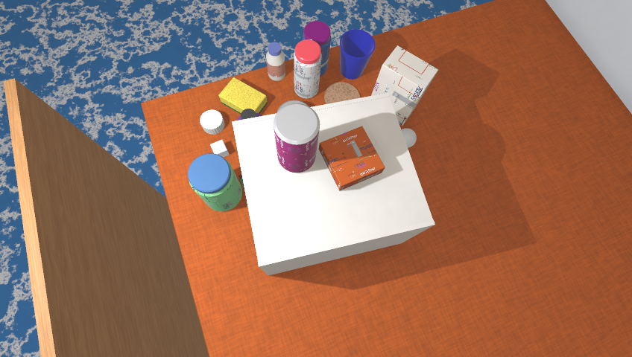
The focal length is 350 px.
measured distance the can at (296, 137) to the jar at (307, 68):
328 millimeters
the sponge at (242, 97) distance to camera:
830 millimeters
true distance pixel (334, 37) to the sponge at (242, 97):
1383 millimeters
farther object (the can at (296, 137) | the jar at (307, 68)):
The jar
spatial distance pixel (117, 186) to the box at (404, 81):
815 millimeters
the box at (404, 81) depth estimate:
734 millimeters
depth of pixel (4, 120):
1755 millimeters
